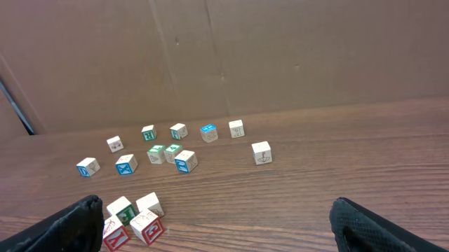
- What's the distance from my viewpoint to the tan-and-white letter cube seen at column 147, row 202 (inches)? Return JSON.
- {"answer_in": 13.7}
- Whether the tan-and-white letter cube seen at column 147, row 202 is to the gripper's right. Return JSON.
- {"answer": false}
